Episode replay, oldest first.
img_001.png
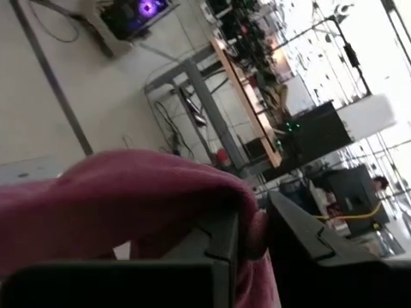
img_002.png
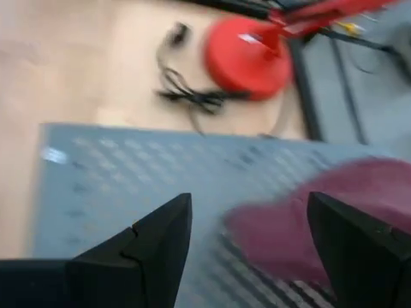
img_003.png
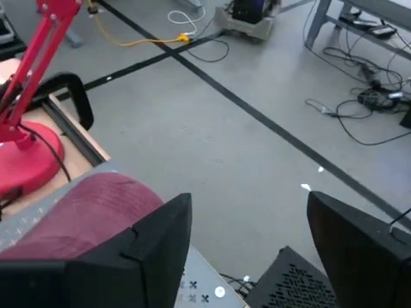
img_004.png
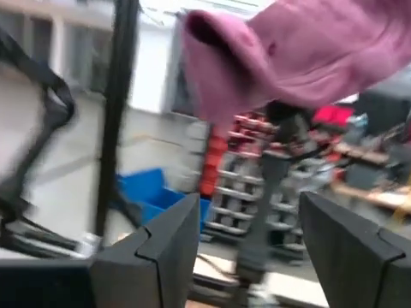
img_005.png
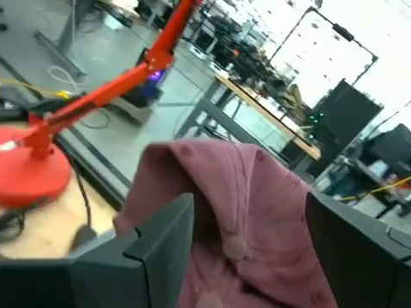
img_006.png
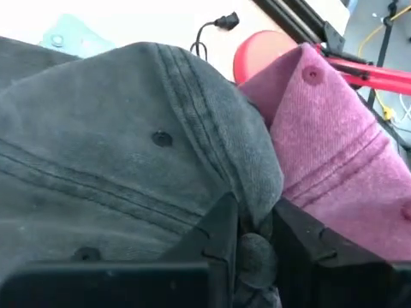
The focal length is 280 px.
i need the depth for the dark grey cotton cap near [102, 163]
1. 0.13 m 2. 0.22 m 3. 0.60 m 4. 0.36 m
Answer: 1. 0.13 m
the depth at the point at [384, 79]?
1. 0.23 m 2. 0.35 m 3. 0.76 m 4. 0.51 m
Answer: 2. 0.35 m
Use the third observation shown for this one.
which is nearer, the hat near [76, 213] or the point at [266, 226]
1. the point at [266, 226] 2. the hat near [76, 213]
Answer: 2. the hat near [76, 213]
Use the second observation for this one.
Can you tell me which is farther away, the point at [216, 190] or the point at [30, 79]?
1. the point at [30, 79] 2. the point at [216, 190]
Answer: 1. the point at [30, 79]
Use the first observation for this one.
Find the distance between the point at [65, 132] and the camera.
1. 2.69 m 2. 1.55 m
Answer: 2. 1.55 m
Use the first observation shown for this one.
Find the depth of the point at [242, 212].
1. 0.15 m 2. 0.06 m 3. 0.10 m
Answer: 3. 0.10 m
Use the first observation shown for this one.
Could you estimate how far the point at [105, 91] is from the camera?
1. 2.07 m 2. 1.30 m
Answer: 1. 2.07 m
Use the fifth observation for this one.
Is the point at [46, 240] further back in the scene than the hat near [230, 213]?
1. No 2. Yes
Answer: 2. Yes
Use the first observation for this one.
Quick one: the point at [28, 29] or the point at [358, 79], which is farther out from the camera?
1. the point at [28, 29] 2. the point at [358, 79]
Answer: 2. the point at [358, 79]
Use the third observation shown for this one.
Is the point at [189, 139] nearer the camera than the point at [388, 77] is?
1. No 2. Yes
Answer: 2. Yes
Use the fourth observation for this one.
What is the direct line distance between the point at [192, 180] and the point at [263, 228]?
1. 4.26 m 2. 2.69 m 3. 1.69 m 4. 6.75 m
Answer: 2. 2.69 m
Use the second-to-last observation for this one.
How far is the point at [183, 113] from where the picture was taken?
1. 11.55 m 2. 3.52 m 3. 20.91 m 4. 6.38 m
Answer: 2. 3.52 m
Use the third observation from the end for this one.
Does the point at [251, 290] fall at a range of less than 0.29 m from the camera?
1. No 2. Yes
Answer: 1. No
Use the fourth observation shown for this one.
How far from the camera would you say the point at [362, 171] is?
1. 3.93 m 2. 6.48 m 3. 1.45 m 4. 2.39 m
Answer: 4. 2.39 m
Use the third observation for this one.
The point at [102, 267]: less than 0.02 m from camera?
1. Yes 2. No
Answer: 2. No
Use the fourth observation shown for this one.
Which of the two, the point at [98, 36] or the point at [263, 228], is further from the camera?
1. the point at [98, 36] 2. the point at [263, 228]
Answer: 1. the point at [98, 36]
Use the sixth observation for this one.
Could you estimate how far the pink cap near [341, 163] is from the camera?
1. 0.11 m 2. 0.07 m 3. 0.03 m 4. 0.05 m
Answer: 1. 0.11 m
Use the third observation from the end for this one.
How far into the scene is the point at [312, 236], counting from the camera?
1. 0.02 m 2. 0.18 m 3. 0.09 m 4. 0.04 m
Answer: 3. 0.09 m
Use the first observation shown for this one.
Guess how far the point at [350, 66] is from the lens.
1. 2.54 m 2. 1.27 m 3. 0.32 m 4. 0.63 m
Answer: 1. 2.54 m
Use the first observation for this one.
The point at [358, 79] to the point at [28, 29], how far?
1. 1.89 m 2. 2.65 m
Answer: 2. 2.65 m
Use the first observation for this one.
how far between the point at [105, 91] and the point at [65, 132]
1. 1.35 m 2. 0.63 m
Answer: 2. 0.63 m
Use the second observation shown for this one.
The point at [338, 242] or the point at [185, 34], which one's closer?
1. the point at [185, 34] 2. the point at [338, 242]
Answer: 2. the point at [338, 242]
